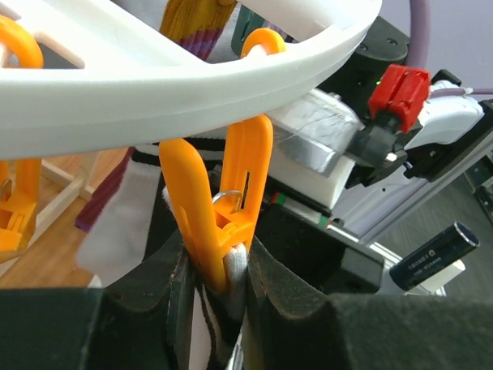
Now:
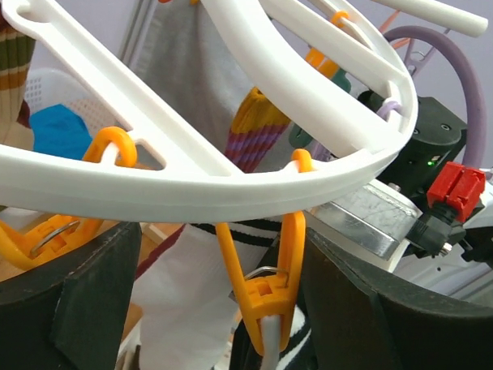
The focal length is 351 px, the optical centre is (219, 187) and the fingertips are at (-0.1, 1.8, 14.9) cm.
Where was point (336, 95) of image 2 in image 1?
out of view
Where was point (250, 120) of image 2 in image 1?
[181, 25]
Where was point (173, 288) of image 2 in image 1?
[120, 243]
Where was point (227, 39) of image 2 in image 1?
out of view
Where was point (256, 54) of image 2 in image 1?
out of view
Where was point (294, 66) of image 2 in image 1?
out of view
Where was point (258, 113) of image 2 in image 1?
[188, 14]
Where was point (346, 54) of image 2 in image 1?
out of view
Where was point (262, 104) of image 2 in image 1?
[191, 2]
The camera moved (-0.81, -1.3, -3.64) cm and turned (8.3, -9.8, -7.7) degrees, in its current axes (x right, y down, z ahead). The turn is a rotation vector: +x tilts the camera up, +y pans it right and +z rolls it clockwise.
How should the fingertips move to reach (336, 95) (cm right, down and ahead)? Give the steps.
In image 1: out of view, so can't triangulate
Estimated depth ≈ 14.3 cm
Right of the camera = (x - centre x) × depth / focal length = (336 - 219) × 14.3 / 351 = 4.8 cm
Down from the camera = (y - centre y) × depth / focal length = (95 - 187) × 14.3 / 351 = -3.7 cm
From the fingertips = (right, down, depth) - fingertips = (4.8, -3.7, 14.3) - (-0.1, 1.8, 14.9) = (4.9, -5.5, -0.6) cm
Would closing now pinch that exact spot? no
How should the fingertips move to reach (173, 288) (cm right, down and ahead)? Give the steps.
In image 1: (120, 243)
Lens distortion: small
Corrected for the turn = (120, 243) rotated by (-8.3, 9.8, 7.7) degrees = (170, 284)
Shift in y = 284 - 288 = -4 px, too small to triangulate
Estimated depth ≈ 27.3 cm
Right of the camera = (x - centre x) × depth / focal length = (173 - 219) × 27.3 / 351 = -3.6 cm
Down from the camera = (y - centre y) × depth / focal length = (288 - 187) × 27.3 / 351 = 7.9 cm
From the fingertips = (right, down, depth) - fingertips = (-3.6, 7.9, 27.3) - (-0.1, 1.8, 14.9) = (-3.5, 6.1, 12.4) cm
Would closing now pinch that exact spot? no
